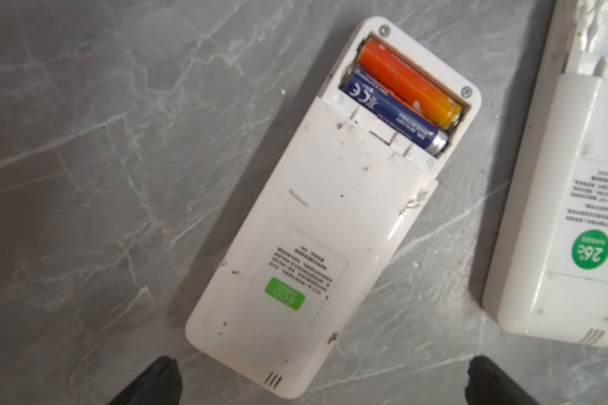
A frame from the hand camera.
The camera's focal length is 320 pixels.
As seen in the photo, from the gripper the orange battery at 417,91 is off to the right.
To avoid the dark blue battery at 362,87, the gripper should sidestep left.
